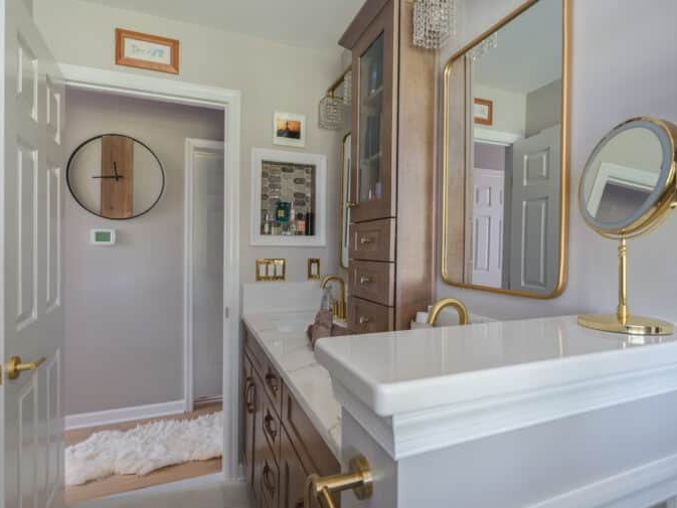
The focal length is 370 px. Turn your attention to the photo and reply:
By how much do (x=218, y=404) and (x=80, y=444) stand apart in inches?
36.2

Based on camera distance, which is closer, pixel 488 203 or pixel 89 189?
pixel 488 203

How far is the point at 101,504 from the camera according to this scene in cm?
186

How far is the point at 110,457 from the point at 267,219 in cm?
171

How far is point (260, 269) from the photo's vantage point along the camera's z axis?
2124 mm

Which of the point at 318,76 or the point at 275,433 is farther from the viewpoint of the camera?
the point at 318,76

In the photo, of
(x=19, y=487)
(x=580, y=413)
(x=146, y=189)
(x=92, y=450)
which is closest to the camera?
(x=580, y=413)

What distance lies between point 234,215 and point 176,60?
86cm

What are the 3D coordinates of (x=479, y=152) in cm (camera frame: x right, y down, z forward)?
(44, -32, 115)

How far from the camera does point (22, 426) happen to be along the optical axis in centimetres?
118

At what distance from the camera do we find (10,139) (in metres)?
1.02

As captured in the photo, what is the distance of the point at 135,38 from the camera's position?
6.19 ft

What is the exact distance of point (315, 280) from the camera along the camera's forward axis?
225 cm

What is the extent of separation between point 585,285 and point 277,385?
98 cm

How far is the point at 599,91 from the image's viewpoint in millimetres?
809

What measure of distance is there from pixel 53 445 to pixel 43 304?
2.10 feet

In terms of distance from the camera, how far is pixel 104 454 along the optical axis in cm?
227

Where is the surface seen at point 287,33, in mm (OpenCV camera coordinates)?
(-286, -1230, 2063)

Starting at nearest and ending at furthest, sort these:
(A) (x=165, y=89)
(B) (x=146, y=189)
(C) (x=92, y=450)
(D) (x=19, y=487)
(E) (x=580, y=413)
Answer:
(E) (x=580, y=413), (D) (x=19, y=487), (A) (x=165, y=89), (C) (x=92, y=450), (B) (x=146, y=189)

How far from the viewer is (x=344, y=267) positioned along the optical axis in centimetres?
218

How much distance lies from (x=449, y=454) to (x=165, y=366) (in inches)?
113

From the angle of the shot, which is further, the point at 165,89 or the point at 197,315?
the point at 197,315

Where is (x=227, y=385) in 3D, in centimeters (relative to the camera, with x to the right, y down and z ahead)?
(-63, 75, 210)
